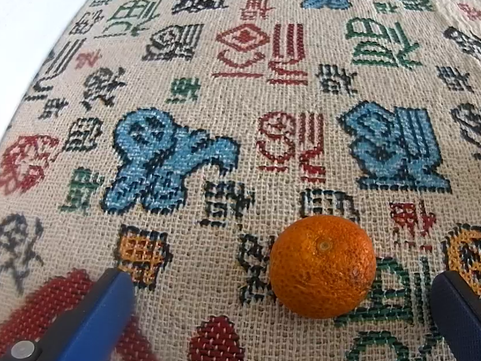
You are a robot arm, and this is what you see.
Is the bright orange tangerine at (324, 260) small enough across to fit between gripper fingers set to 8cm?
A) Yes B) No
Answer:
A
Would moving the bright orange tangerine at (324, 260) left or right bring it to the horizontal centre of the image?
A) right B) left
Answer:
B
